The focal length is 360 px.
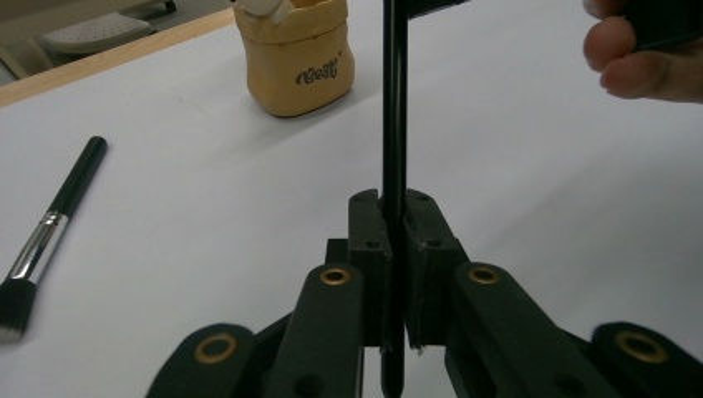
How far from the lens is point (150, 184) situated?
0.803ft

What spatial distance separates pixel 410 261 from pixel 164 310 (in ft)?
0.512

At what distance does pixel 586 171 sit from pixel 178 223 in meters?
0.256

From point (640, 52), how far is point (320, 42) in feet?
0.576

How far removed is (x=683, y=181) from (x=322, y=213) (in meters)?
0.217

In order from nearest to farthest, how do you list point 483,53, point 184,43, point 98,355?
point 98,355 → point 483,53 → point 184,43

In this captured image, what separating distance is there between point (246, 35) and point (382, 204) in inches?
7.78

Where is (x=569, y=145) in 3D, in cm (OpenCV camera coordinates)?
(14.5, -3.6, 23.9)

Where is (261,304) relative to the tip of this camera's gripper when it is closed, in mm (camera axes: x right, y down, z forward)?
(-56, 47, 72)

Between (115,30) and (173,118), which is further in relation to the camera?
(115,30)

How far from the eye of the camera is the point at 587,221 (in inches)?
7.92

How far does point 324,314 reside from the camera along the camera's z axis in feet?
0.200

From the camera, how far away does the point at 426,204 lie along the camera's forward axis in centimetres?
9.7

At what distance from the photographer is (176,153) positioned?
264 mm

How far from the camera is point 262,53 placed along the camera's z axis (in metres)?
0.241

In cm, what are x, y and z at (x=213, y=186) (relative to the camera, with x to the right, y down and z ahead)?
(-9.3, -0.8, 24.0)

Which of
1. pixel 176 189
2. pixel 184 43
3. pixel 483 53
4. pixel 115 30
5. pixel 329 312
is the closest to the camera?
pixel 329 312

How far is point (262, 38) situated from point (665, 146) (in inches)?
10.65

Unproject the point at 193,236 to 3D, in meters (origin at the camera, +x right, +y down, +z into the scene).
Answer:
(-0.095, 0.023, 0.215)

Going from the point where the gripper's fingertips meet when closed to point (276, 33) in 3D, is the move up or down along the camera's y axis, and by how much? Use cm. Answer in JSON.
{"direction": "up", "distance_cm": 11.2}

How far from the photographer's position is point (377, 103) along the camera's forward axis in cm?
28.3

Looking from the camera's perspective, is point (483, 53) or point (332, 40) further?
point (483, 53)

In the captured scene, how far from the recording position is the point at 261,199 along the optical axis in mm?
230

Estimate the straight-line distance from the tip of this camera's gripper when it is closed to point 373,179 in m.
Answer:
0.121

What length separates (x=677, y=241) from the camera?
189 mm

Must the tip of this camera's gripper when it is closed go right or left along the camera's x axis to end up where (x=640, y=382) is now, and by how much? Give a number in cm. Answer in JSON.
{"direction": "right", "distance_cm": 3.1}

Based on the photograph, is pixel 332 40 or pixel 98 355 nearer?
pixel 98 355
